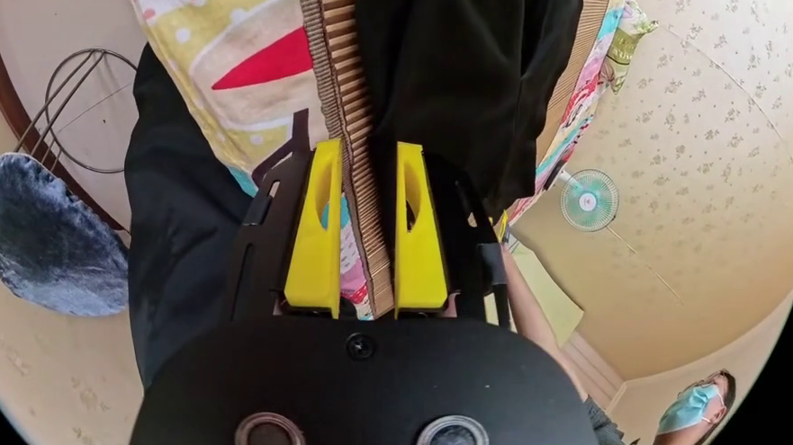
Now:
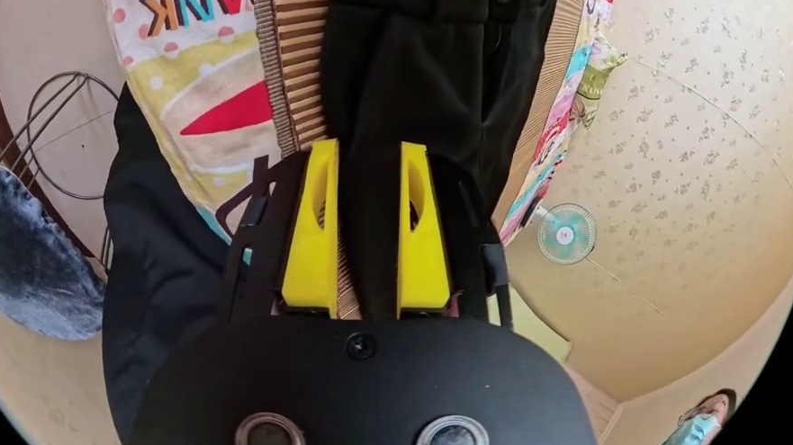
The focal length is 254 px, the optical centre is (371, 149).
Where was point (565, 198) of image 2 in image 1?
[589, 164]
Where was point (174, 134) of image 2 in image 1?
[204, 90]
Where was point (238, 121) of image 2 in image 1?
[276, 72]
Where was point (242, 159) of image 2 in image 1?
[281, 113]
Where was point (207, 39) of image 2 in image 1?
out of view
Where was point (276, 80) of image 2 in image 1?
[317, 26]
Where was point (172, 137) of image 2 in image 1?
[202, 94]
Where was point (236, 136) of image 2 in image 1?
[274, 88]
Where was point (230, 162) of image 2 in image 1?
[268, 117]
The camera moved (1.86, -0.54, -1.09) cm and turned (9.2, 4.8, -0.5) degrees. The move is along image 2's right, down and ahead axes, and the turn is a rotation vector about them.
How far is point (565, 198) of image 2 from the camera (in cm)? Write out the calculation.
Match in image 1: (589, 164)
Lens distortion: too large to triangulate
Estimated depth ≈ 146.6 cm
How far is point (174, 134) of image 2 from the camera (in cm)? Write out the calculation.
Match in image 1: (204, 90)
Lens distortion: too large to triangulate
Estimated depth ≈ 13.1 cm
